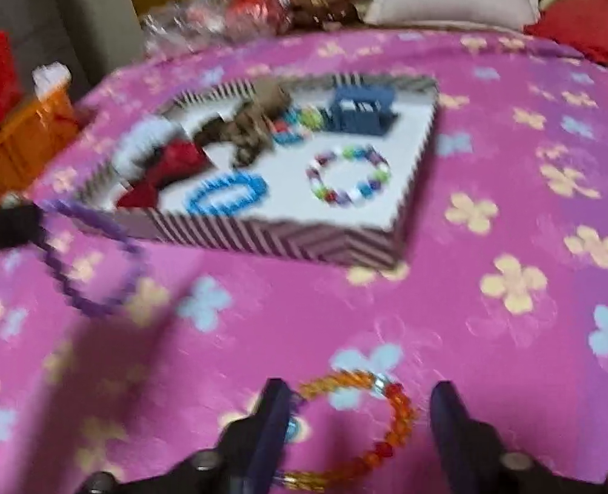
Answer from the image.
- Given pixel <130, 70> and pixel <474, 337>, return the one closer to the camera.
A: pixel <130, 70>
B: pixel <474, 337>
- B: pixel <474, 337>
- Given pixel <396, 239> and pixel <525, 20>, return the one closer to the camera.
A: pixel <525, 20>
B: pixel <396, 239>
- B: pixel <396, 239>
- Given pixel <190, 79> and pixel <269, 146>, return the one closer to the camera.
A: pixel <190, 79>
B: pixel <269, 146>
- B: pixel <269, 146>
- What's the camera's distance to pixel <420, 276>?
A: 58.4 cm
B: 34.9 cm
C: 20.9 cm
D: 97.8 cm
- C: 20.9 cm
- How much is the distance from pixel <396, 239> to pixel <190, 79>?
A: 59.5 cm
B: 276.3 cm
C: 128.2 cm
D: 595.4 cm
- A: 59.5 cm
